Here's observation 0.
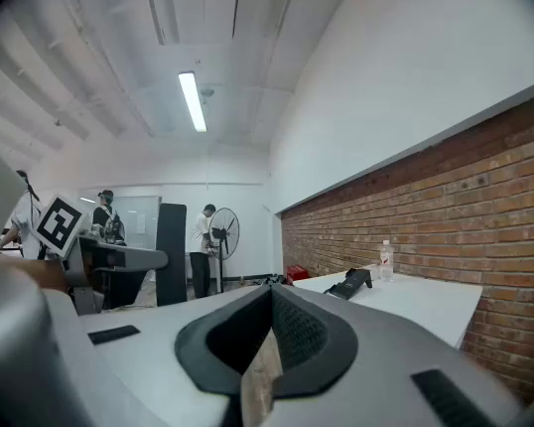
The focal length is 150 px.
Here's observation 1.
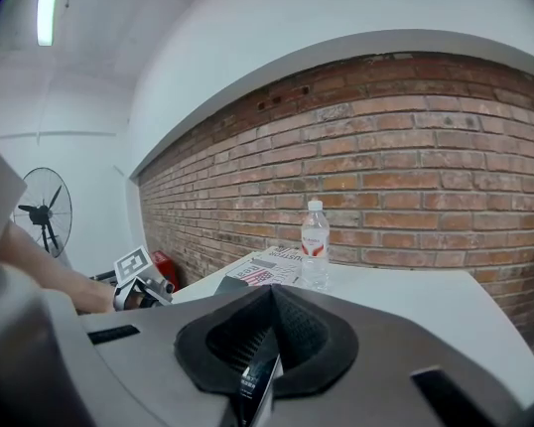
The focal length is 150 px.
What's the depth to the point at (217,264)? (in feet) 2.8 feet.
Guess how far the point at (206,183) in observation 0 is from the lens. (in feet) 10.4 feet.
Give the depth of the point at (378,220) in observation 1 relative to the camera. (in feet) 1.3 feet.
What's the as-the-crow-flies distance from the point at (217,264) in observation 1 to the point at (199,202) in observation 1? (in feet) 1.3 feet.
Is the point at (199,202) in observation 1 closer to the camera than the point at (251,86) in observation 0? Yes.
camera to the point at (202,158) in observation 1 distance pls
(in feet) 2.7 feet.
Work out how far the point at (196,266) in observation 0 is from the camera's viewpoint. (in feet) 7.6 feet.
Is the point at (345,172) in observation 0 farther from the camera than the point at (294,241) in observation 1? Yes.
